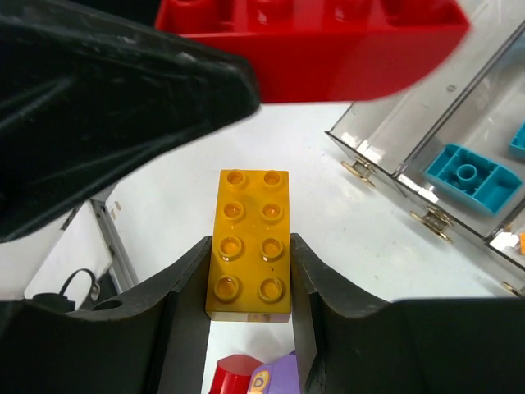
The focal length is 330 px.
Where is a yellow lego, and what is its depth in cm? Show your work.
Position in the image: (250, 244)
Opposite edges: (248, 314), (250, 170)
Apparent size = sqrt((250 - 248)^2 + (314 - 170)^2) = 144 px
Real size ≈ 6.2 cm
Depth = focal length * real size / apparent size = 330 * 6.2 / 144 = 14.2 cm
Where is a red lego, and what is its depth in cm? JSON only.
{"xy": [312, 41], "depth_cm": 6.6}
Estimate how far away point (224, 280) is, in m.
0.122
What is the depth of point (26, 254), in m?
0.684
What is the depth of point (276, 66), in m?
0.070
